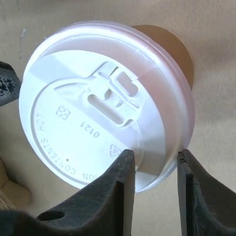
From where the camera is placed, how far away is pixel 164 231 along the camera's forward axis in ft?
0.972

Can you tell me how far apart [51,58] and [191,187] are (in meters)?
0.083

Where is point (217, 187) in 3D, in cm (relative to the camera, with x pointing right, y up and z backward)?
(3.1, -2.2, -9.5)

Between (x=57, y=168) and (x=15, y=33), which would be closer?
(x=57, y=168)

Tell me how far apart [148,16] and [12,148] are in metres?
0.191

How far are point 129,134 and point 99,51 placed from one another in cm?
3.8

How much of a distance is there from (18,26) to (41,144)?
13.7 cm

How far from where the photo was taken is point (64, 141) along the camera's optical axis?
15.7 centimetres

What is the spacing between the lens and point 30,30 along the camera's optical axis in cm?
26.0

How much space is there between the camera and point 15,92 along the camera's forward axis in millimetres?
159

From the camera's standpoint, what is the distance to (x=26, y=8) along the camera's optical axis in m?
0.253

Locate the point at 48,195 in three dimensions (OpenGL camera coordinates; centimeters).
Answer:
(-7.1, -8.0, -33.4)

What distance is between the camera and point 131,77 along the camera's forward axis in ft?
0.428

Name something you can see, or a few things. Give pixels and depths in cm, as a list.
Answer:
- white lid (101, 115): 14.3 cm

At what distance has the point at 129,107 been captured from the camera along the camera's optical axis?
0.136 m

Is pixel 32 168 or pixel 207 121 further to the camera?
pixel 32 168

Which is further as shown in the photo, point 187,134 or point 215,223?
point 187,134

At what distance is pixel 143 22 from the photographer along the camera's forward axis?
22.2 cm
